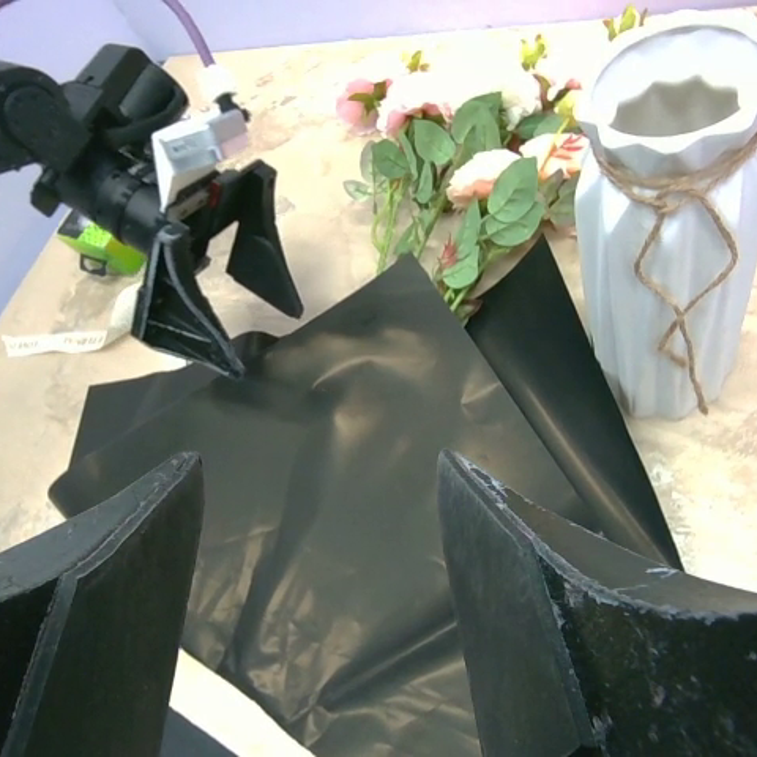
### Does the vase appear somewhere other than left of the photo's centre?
yes

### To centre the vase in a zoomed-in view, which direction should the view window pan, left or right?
right

